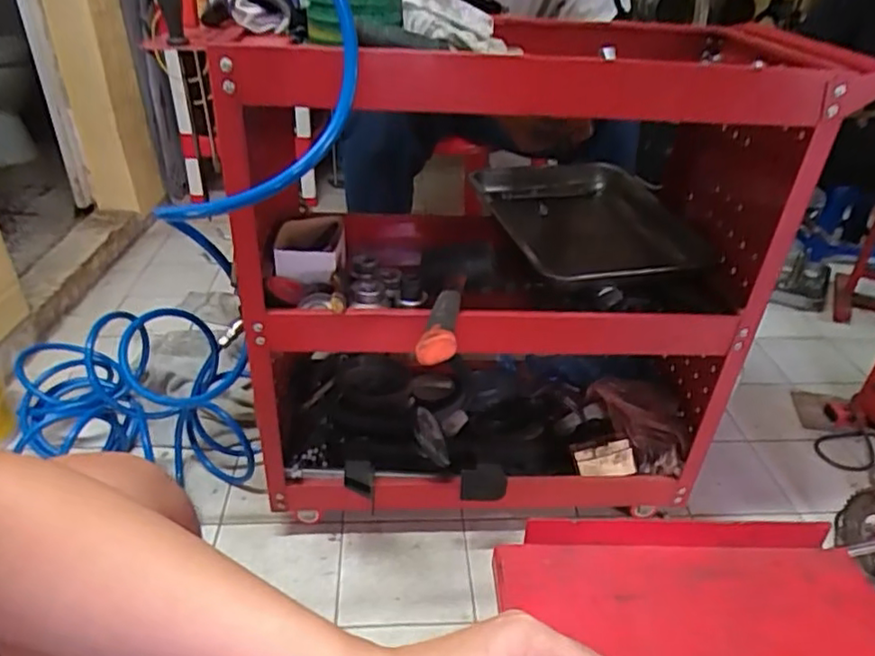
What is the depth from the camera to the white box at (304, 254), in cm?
97.3
